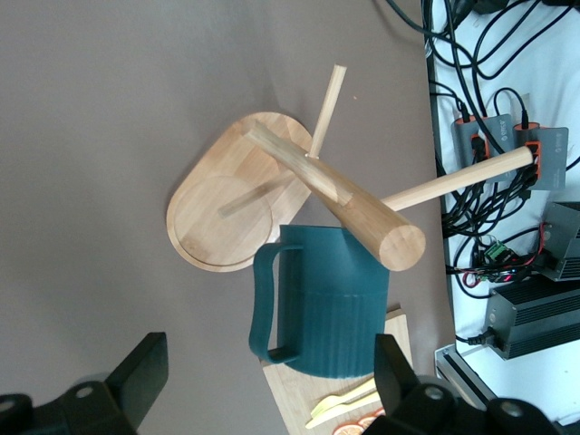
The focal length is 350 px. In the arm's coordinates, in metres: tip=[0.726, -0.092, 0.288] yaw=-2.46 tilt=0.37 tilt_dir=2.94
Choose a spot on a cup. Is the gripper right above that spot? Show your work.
Cup: pixel (332, 304)
Going straight down, the gripper lands at: (252, 287)
Gap right in the image: about 0.046 m
Gap up in the image: about -0.009 m
Image right, in the arm's axes = (cos(yaw), sin(yaw)) = (cos(-2.46), sin(-2.46)) = (-0.777, -0.630)
Image up, in the arm's axes = (-sin(yaw), cos(yaw)) = (0.630, -0.777)
Move = gap right * image right + gap up * image up = 0.046 * (-0.777, -0.630) + (-0.009) * (0.630, -0.777) = (-0.041, -0.022) m
Goal = tip + move = (0.726, -0.092) + (-0.041, -0.022) = (0.685, -0.114) m
Length of the move = sqrt((-0.041)^2 + (-0.022)^2) = 0.047 m
Lined up (within 0.02 m)? 0.047 >= 0.02, so no
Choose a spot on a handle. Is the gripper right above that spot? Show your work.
Handle: pixel (265, 308)
Going straight down, the gripper lands at: (252, 287)
Gap right in the image: about 0.006 m
Gap up in the image: about -0.013 m
Image right, in the arm's axes = (cos(yaw), sin(yaw)) = (cos(-2.46), sin(-2.46)) = (-0.777, -0.630)
Image up, in the arm's axes = (-sin(yaw), cos(yaw)) = (0.630, -0.777)
Move = gap right * image right + gap up * image up = 0.006 * (-0.777, -0.630) + (-0.013) * (0.630, -0.777) = (-0.013, 0.006) m
Goal = tip + move = (0.726, -0.092) + (-0.013, 0.006) = (0.713, -0.086) m
Length of the move = sqrt((-0.013)^2 + 0.006^2) = 0.014 m
Lined up (within 0.02 m)? 0.014 < 0.02, so yes
